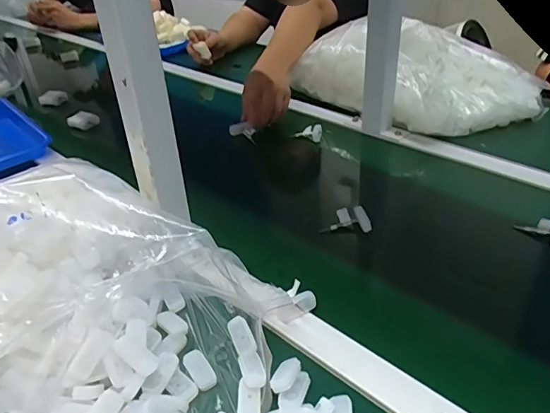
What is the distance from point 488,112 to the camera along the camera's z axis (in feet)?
2.675

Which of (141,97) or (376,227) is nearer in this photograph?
(141,97)

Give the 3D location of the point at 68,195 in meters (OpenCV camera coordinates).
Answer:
(-0.212, -0.011, 0.488)

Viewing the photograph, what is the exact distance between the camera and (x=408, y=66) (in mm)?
818

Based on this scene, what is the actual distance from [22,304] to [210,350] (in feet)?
0.547

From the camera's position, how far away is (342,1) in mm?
1265

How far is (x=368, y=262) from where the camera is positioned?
37.97 inches

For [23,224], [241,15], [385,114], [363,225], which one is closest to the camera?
[23,224]

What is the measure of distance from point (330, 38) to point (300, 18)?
0.111 metres

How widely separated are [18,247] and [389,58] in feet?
1.981

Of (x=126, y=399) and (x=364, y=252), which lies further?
(x=364, y=252)

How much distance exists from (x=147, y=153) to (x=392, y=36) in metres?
0.454

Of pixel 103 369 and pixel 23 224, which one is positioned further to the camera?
pixel 23 224

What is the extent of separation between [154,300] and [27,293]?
0.126 meters

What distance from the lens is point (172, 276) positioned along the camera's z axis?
0.471 m

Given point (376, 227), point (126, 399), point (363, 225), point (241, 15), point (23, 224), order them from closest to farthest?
point (126, 399) < point (23, 224) < point (363, 225) < point (376, 227) < point (241, 15)

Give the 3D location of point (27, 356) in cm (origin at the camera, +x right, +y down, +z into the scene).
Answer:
(-20.8, 12.6, 39.7)

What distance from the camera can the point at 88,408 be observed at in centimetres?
36.8

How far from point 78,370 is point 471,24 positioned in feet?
4.036

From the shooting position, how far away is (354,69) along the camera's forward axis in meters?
0.887

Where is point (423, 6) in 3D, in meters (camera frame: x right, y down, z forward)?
(0.566, -0.760, 1.816)

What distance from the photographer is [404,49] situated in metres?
0.887

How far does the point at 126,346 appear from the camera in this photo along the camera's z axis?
0.419m
